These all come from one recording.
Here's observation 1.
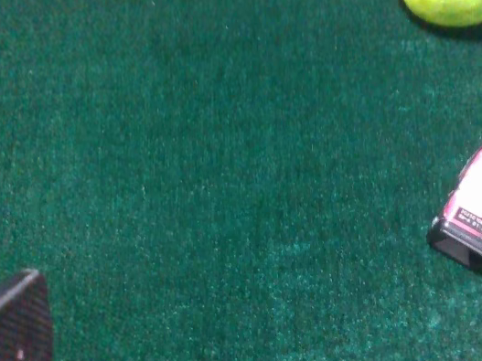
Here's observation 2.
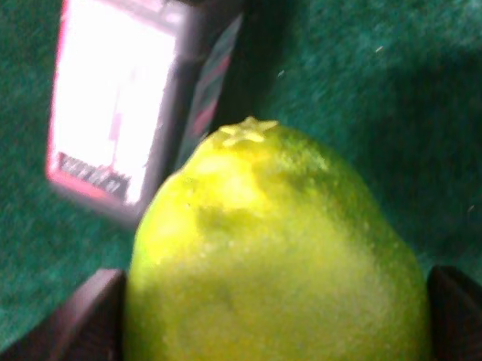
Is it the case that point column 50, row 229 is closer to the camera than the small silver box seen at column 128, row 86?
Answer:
no
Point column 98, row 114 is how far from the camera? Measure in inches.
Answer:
6.5 inches
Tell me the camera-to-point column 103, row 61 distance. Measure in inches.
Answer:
6.1 inches
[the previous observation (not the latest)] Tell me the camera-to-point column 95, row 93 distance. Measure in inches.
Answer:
16.8 inches
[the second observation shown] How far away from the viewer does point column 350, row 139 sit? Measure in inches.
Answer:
7.6 inches
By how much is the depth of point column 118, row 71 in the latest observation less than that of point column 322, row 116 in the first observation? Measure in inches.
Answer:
10.5 inches
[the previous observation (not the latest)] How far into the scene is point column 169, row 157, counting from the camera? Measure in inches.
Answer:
16.1 inches
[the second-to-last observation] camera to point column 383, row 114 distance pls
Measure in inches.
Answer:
16.6 inches
